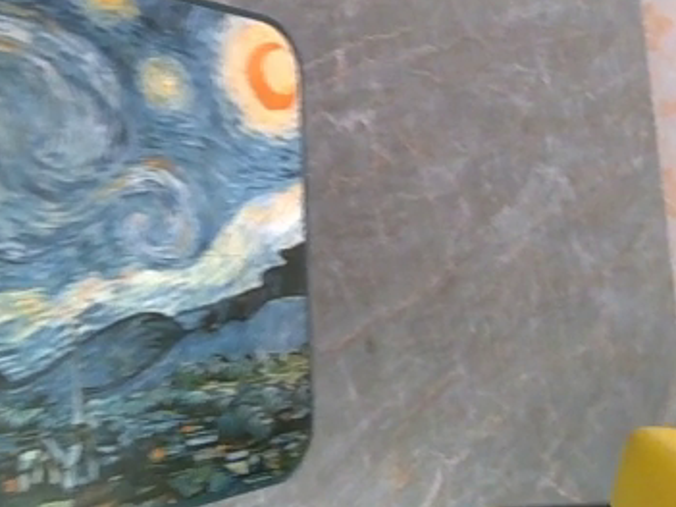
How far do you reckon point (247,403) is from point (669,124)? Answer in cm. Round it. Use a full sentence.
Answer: The 3D distance between point (247,403) and point (669,124) comes to 57 centimetres.
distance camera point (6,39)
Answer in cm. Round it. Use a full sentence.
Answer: Point (6,39) lies at roughly 15 centimetres from the camera.
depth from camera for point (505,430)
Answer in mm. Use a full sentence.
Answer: In camera coordinates, point (505,430) has a depth of 426 millimetres.
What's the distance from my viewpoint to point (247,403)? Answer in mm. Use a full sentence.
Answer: The distance between the lens and point (247,403) is 200 millimetres.
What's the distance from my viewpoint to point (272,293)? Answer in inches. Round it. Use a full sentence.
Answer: The range from the camera to point (272,293) is 8 inches.
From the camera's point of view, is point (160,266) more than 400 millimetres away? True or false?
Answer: False.
